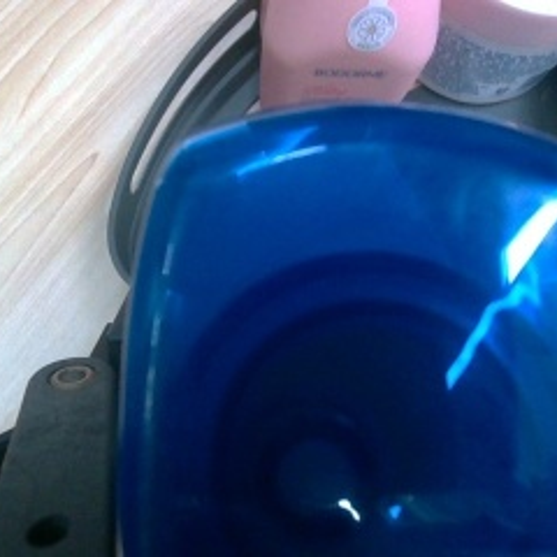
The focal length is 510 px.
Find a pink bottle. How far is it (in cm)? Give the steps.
Pixel: (344, 47)
Edge pixels: (263, 54), (430, 54)
Apparent span = 430 - 263 = 167 px
Actual span ~ 6.6 cm
Depth = focal length * actual span / apparent span = 510 * 6.6 / 167 = 20.2 cm
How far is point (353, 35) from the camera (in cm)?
18.3
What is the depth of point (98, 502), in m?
0.054
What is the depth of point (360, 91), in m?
0.216
